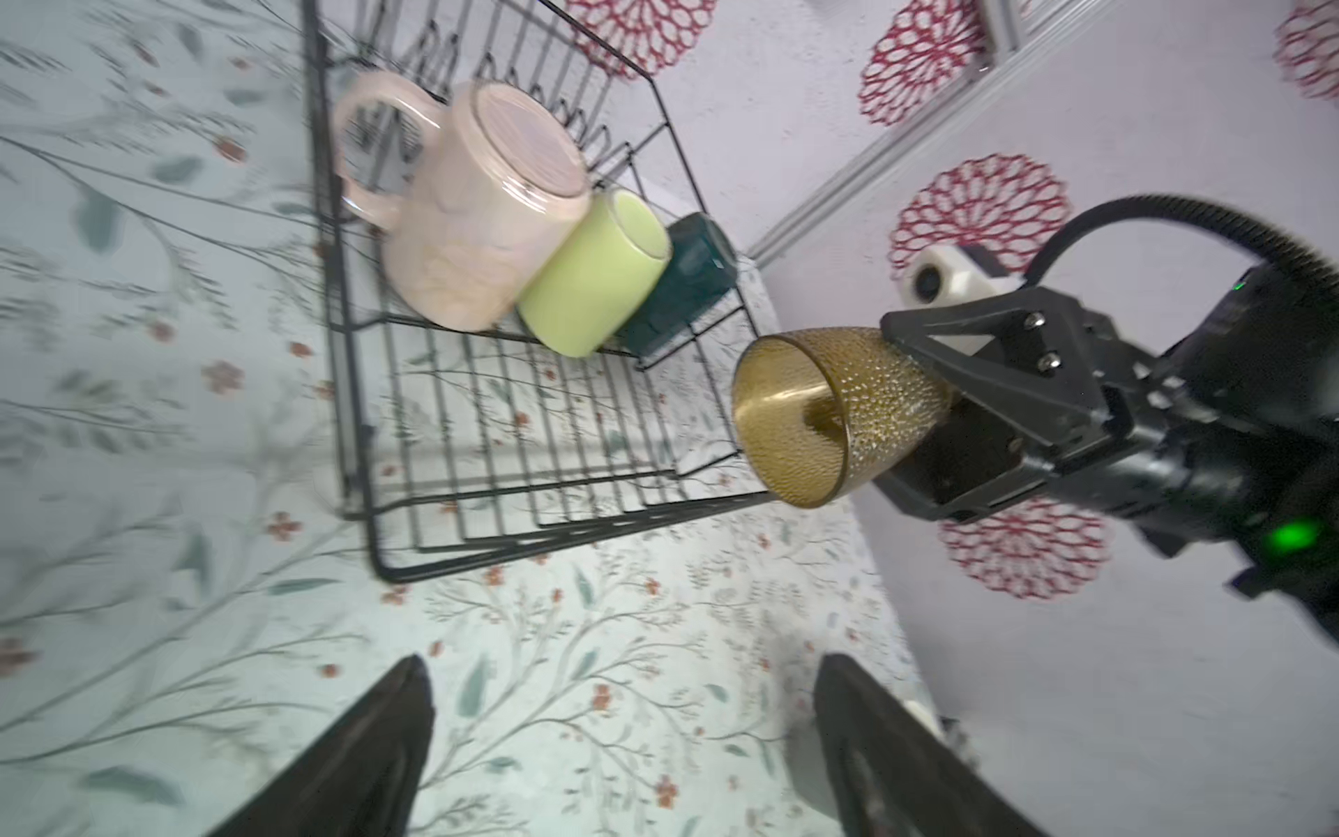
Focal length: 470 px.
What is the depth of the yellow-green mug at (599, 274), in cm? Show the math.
Actual size ≈ 12.2 cm
Opposite edges: (546, 345), (649, 208)
Size in the image = √((649 - 546)² + (345 - 208)²) = 171 px
Depth = focal length × actual size / size in the image = 470 × 12.2 / 171 = 33.5 cm
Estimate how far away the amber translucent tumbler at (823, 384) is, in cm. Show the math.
Actual size ≈ 6.5 cm
Opposite edges: (790, 332), (880, 472)
Size in the image = √((880 - 790)² + (472 - 332)²) = 166 px
Depth = focal length × actual size / size in the image = 470 × 6.5 / 166 = 18.4 cm
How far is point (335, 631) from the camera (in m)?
0.229
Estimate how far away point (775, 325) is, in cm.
78.5
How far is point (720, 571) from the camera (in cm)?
43.6
